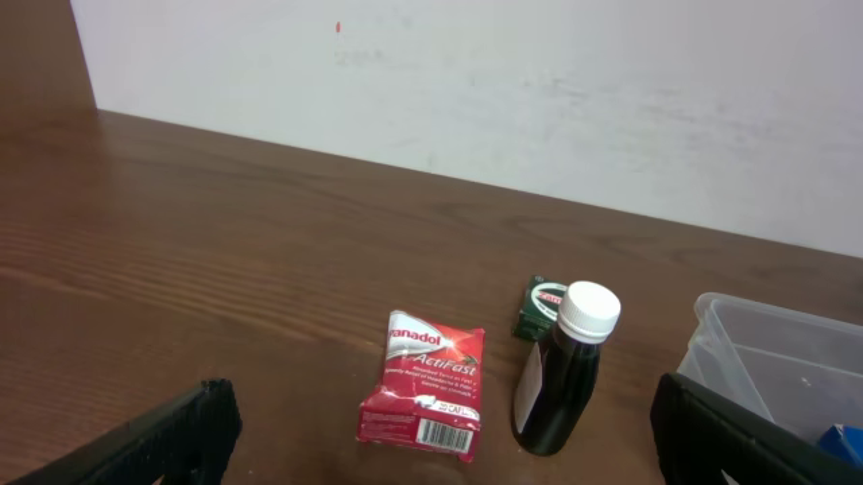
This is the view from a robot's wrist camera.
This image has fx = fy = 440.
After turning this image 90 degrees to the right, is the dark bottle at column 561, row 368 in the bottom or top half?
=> bottom
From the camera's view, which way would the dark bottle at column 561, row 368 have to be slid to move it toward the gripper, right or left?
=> left
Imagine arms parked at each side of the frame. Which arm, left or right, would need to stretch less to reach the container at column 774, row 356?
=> right
